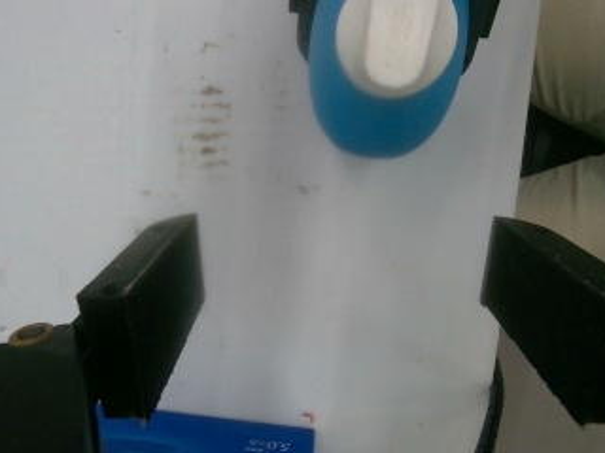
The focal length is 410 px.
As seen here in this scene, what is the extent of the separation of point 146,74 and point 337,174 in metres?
0.165

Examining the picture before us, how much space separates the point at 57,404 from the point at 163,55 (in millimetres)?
308

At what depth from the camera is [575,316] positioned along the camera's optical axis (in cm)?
7.5

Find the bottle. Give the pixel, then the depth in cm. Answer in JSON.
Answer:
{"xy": [388, 76], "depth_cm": 10.5}

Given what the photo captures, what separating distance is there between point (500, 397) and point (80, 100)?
0.405 meters

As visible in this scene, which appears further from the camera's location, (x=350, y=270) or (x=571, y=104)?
(x=571, y=104)

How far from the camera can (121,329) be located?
69mm

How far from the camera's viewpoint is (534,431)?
44.9 cm

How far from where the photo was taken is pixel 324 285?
1.066 ft

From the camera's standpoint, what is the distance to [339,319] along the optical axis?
328mm

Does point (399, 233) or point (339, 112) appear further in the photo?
point (399, 233)

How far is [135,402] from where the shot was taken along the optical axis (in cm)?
7.4

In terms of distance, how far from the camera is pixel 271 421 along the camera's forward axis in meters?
0.340

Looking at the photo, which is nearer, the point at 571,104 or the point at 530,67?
the point at 530,67

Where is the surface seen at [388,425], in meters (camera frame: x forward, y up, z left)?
(0.337, -0.165, -0.071)

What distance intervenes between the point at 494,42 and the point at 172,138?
0.823 feet

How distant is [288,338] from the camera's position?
1.087ft

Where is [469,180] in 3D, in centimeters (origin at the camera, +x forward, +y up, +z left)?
(31.1, 3.5, -12.7)
